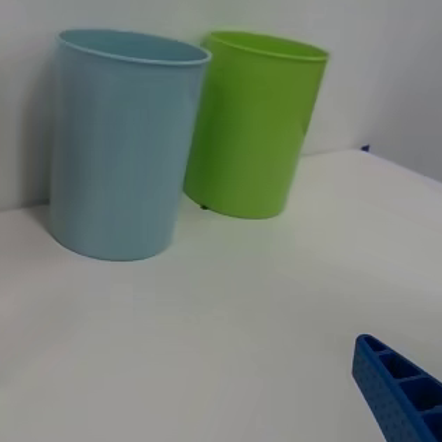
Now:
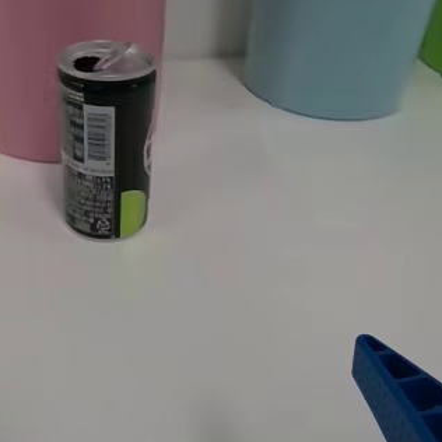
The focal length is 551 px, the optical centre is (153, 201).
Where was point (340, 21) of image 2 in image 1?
[120, 191]
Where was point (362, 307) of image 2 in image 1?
[155, 427]
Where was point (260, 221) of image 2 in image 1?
[76, 367]
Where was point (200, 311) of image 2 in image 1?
out of view
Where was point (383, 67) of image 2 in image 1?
[156, 219]
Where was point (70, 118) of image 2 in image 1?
out of view
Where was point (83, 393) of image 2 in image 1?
out of view
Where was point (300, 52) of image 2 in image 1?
[93, 213]
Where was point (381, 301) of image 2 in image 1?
[167, 419]
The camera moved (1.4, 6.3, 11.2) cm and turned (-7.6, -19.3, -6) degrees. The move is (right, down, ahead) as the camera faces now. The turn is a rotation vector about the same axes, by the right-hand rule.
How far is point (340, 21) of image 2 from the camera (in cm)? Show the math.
Same point in image 1: (120, 191)
Lens distortion: small
Corrected for the turn = (120, 191) rotated by (7.6, 19.3, 6) degrees = (316, 121)
Disparity in y = 121 − 21 = 100 px
Pixels from centre = 121 − 201 = -80 px
Depth = (focal length × move down − pixels from centre × move ahead) / disparity = (551 × 6.3 − (-80) × 11.2) / 100 = (3471.3 − (-896)) / 100 = 4367.3 / 100 = 43.7 cm
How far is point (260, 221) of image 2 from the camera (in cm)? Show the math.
Same point in image 1: (76, 367)
Lens distortion: small
Corrected for the turn = (76, 367) rotated by (7.6, 19.3, 6) degrees = (250, 291)
Disparity in y = 291 − 221 = 70 px
Pixels from centre = 291 − 201 = 90 px
Depth = (focal length × move down − pixels from centre × move ahead) / disparity = (551 × 6.3 − 90 × 11.2) / 70 = (3471.3 − 1008) / 70 = 2463.3 / 70 = 35.2 cm
